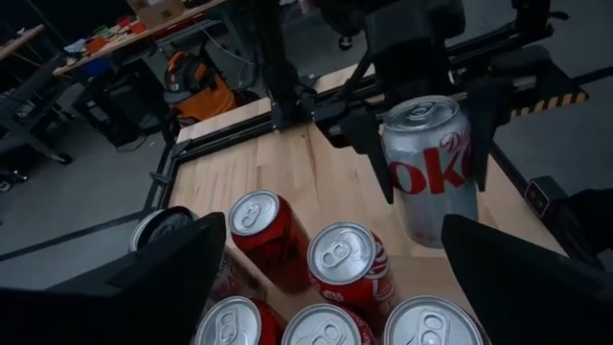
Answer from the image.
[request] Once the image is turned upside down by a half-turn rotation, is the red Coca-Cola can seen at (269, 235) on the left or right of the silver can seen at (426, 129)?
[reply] Right
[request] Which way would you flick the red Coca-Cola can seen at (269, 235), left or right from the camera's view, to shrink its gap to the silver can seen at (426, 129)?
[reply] Right
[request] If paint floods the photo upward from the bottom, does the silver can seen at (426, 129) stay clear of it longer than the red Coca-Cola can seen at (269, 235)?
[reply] Yes
